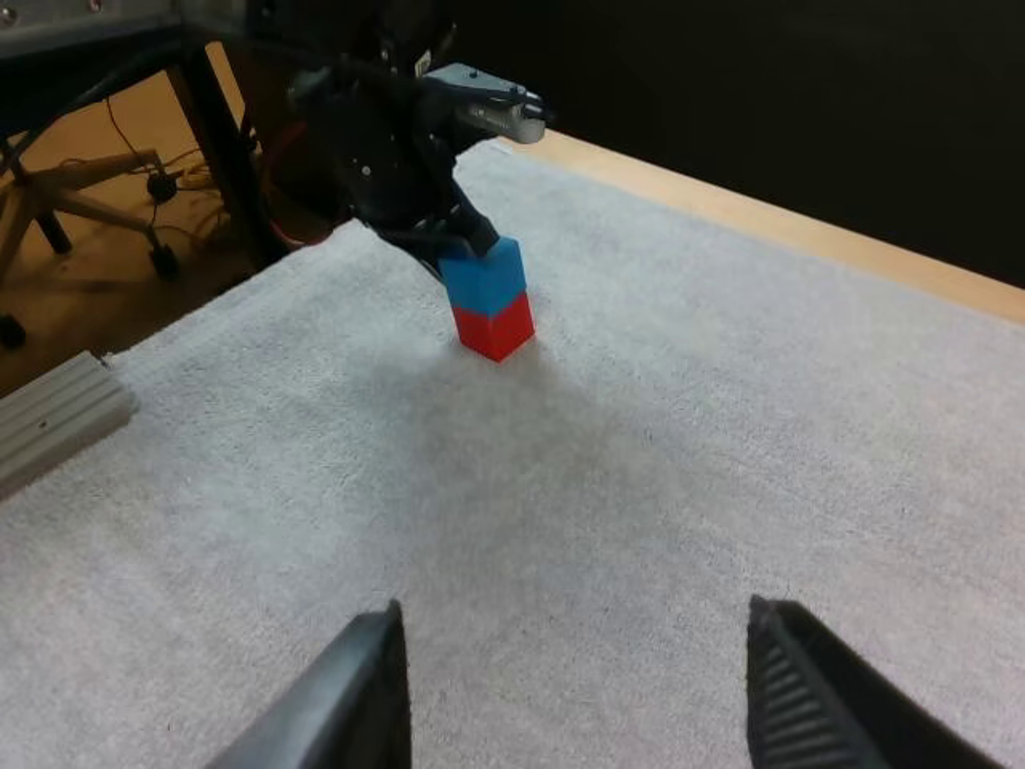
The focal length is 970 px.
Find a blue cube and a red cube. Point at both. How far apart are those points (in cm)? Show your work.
Blue cube: at (484, 277), depth ≈ 62.9 cm
Red cube: at (494, 326), depth ≈ 65.7 cm
Difference across the image ≈ 2.9 cm
Depth difference = 65.7 − 62.9 = 2.8 cm
Total distance = √(difference across the image² + depth difference²) = √(2.9² + 2.8²) = 4.0 cm
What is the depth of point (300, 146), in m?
2.292
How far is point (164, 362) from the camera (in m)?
0.734
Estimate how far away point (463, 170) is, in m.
0.891
